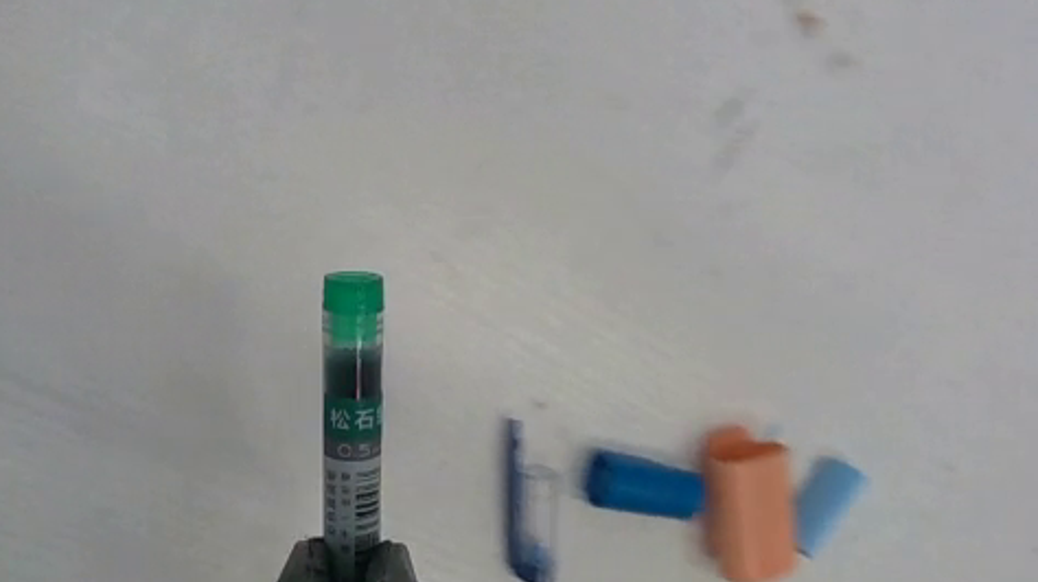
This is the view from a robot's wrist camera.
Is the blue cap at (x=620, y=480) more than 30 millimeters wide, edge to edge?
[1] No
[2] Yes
[1] No
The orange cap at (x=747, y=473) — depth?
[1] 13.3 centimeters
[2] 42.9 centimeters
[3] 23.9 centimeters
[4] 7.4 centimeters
[3] 23.9 centimeters
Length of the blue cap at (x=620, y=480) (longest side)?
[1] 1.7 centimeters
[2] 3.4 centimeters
[2] 3.4 centimeters
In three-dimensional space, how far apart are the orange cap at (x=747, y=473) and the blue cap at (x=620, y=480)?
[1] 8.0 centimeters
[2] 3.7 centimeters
[2] 3.7 centimeters
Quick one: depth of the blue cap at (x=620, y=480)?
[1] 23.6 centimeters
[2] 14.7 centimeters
[1] 23.6 centimeters
